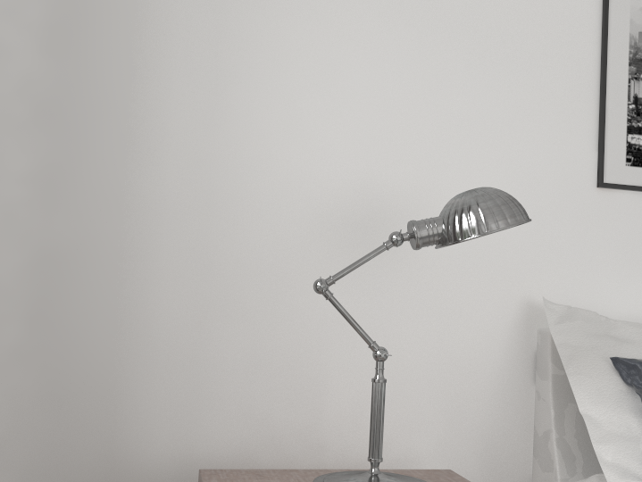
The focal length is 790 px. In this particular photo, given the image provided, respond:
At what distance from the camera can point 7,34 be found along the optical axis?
209 cm

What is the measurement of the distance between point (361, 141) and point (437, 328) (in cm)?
58

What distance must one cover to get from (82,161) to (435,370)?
3.72 feet

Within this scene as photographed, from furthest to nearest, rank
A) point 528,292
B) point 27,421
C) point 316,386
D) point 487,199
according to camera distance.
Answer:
point 528,292 > point 316,386 > point 27,421 > point 487,199

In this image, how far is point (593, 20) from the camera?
245 cm

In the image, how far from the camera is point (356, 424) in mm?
2216

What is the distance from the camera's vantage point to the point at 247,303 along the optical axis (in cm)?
218

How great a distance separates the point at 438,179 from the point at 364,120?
278 millimetres

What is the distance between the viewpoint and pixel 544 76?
240cm

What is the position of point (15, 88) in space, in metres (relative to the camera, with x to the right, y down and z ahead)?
(-0.79, -0.39, 2.09)

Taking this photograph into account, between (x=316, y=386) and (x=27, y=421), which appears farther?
(x=316, y=386)

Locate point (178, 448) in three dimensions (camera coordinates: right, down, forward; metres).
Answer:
(-0.38, 0.55, 2.11)

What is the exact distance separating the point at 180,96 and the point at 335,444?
105 centimetres

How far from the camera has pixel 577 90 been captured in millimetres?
2422

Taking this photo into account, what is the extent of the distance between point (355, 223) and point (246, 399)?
1.88 ft

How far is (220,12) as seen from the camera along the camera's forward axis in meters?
2.21

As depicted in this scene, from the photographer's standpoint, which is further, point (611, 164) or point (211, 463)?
point (611, 164)

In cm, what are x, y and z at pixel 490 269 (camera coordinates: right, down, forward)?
(50, 8, 233)

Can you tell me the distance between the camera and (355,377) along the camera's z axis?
2225 mm

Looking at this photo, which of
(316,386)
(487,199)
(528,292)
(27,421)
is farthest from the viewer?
(528,292)

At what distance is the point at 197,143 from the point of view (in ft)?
7.13

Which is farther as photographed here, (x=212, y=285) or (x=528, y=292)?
(x=528, y=292)

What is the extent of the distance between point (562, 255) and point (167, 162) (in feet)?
3.93
